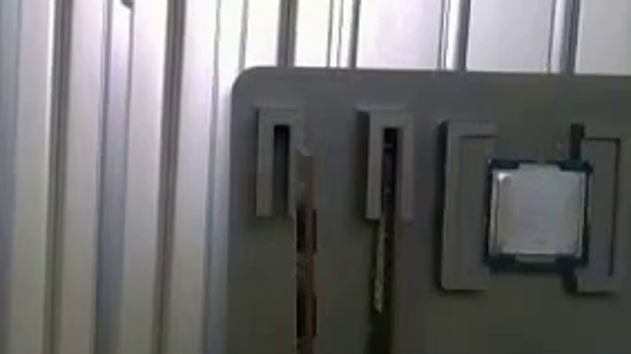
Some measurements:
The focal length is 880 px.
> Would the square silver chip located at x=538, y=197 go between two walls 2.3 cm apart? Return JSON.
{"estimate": false}
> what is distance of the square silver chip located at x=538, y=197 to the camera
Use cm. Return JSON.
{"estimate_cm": 29.7}
